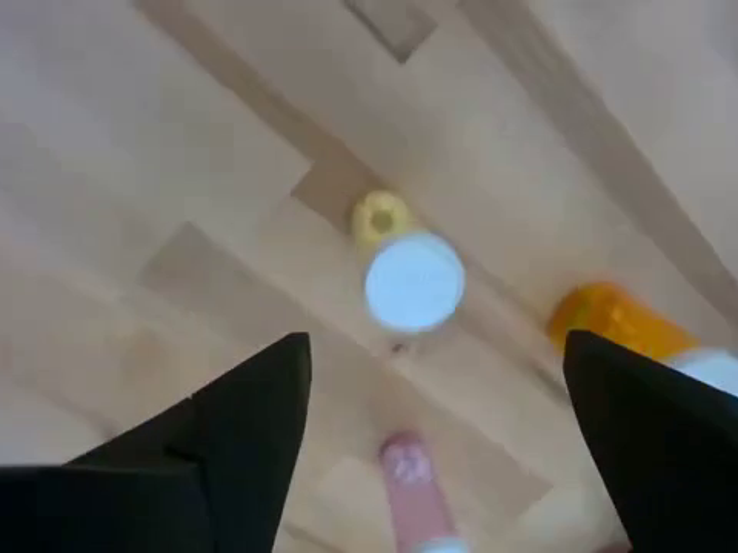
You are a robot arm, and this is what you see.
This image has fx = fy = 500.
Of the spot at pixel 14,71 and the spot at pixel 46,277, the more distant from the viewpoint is the spot at pixel 46,277.
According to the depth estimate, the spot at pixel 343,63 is 0.161 meters from the camera.
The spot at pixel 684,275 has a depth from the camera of 0.204 meters.
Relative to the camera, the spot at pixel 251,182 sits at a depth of 0.172 meters.
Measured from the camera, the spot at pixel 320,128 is 0.168 meters away.
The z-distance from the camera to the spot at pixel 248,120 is 0.165 meters.
